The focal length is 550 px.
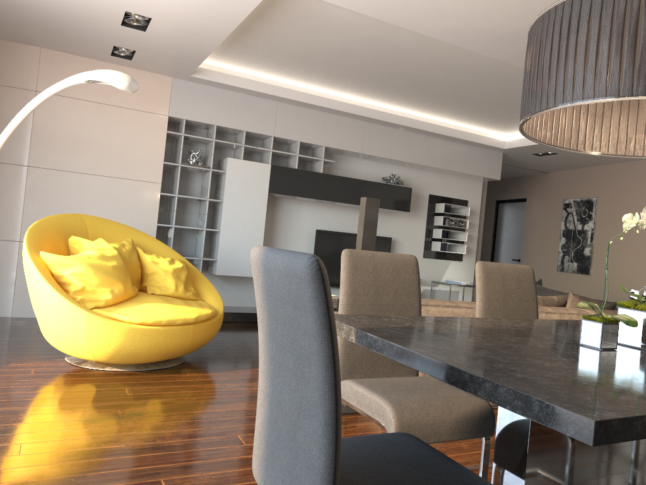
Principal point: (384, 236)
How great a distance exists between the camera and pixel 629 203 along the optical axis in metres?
7.70

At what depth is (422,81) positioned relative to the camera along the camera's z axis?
5629 millimetres

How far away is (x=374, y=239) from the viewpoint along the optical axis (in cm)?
335

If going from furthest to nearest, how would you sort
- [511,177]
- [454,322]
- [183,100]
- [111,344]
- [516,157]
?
[511,177], [516,157], [183,100], [111,344], [454,322]

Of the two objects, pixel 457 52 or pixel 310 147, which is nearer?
pixel 457 52

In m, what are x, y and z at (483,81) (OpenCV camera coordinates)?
(0.98, -1.52, 5.43)

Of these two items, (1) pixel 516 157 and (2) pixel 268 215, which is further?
(1) pixel 516 157

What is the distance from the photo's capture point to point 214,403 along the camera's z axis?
3175 millimetres

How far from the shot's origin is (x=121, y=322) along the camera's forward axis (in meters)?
3.44

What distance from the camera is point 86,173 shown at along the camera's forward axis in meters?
5.68

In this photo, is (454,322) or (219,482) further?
(219,482)

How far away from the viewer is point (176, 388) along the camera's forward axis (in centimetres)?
339

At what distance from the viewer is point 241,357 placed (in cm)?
441

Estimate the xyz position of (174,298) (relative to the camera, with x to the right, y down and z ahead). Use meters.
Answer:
(-1.57, 0.46, 4.17)

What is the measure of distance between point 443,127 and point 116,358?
4963mm

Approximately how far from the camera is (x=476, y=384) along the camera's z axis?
3.52ft

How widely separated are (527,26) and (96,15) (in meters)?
3.17

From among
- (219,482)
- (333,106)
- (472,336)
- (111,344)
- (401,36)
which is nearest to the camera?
(472,336)

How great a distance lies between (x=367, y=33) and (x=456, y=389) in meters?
3.34

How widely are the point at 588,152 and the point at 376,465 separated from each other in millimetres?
1406

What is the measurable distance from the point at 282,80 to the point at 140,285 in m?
2.89

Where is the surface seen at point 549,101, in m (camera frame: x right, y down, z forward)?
(0.46, -0.38, 1.54)

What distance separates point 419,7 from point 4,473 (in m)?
3.18
